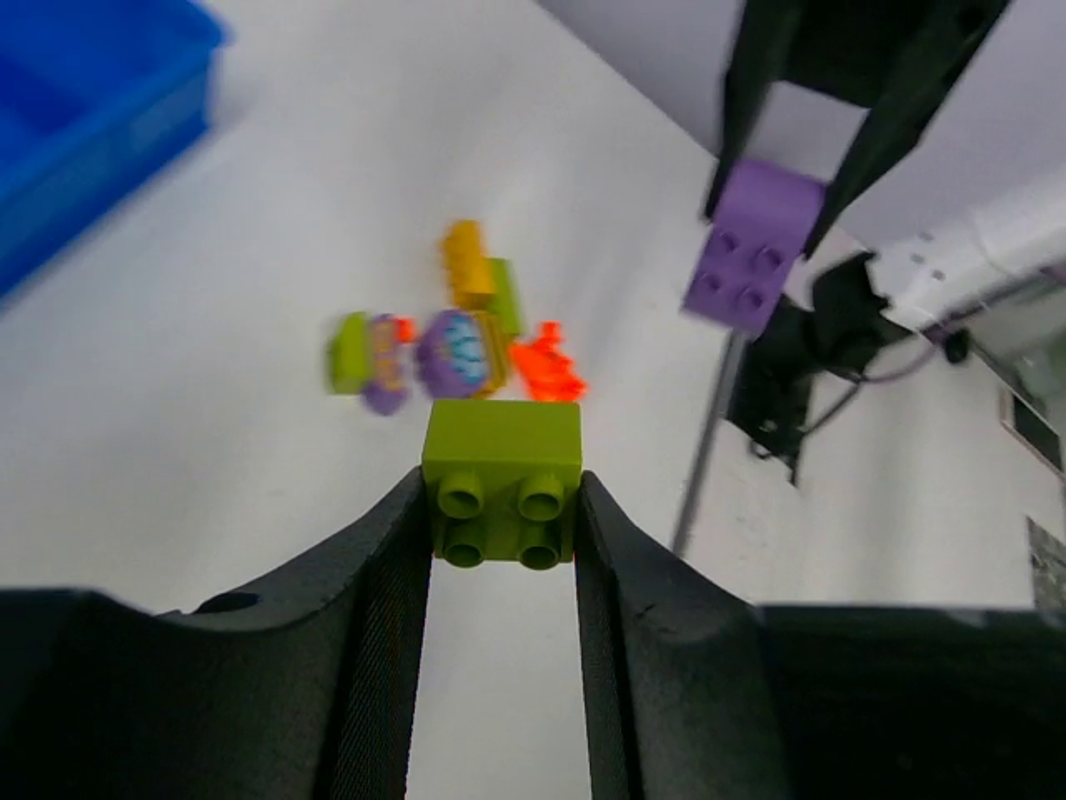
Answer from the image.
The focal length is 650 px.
Prompt: After a horizontal flip of the picture, which one should I tell a viewer is the rightmost, the purple brick seen at [772, 204] or the green brick seen at [502, 459]?
Response: the green brick

Prompt: With columns numbered from the right edge, is the column shift that would bring the purple brick seen at [772, 204] to the centre positive or negative?
Response: positive

